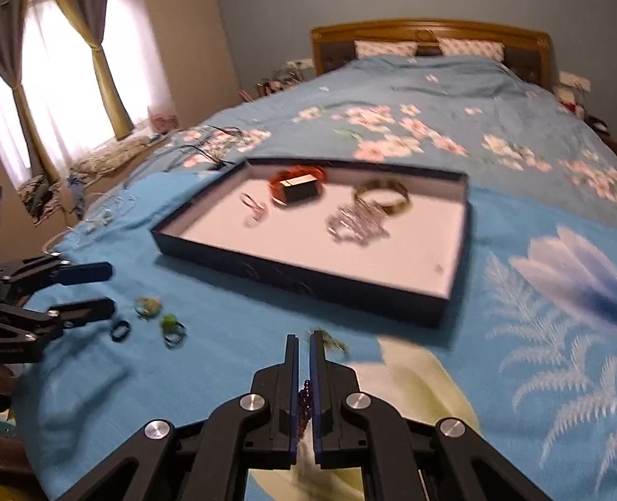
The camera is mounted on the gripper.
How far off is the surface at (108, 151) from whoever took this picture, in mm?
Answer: It's roughly 1887 millimetres from the lens.
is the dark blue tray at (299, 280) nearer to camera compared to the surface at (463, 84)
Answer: yes
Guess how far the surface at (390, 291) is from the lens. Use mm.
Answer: I'd estimate 182 millimetres.
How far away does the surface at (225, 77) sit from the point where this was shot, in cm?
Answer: 254 centimetres from the camera.
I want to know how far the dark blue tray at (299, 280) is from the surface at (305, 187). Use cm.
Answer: It comes to 15 centimetres.
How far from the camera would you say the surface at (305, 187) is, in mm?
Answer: 338 millimetres from the camera.
